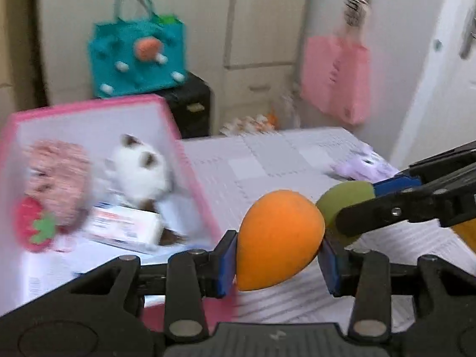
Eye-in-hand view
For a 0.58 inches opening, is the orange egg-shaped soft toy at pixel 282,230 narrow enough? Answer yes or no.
no
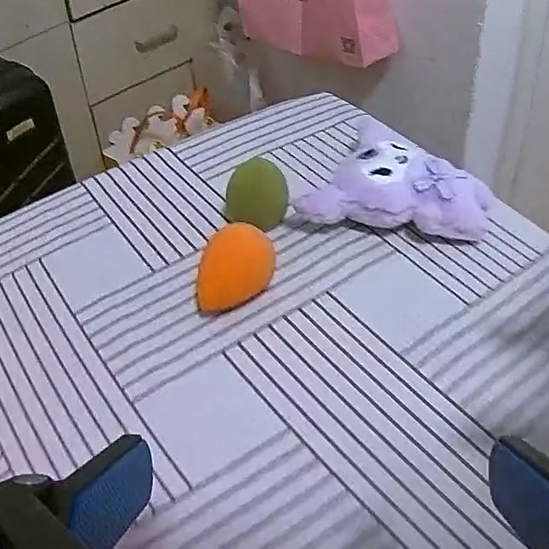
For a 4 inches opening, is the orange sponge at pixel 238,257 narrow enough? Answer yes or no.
yes
